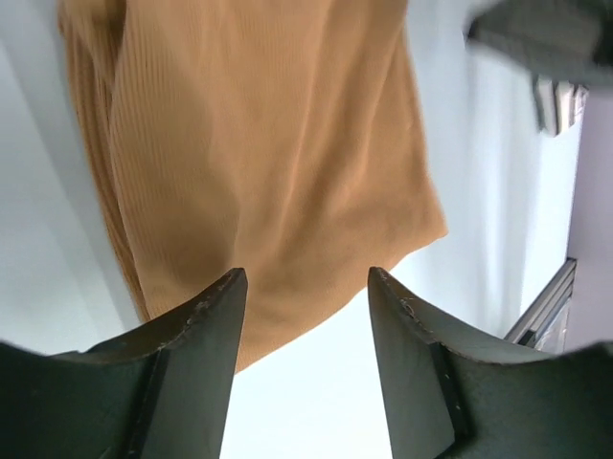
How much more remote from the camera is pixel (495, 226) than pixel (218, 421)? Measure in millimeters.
299 mm.
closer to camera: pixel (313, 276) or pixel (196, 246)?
Pixel (196, 246).
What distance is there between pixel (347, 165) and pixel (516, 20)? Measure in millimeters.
101 mm.
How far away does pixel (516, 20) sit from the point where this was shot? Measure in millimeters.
149 mm.
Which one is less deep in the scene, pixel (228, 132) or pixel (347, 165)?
Pixel (228, 132).
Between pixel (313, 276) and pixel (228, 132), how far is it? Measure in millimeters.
93 mm.
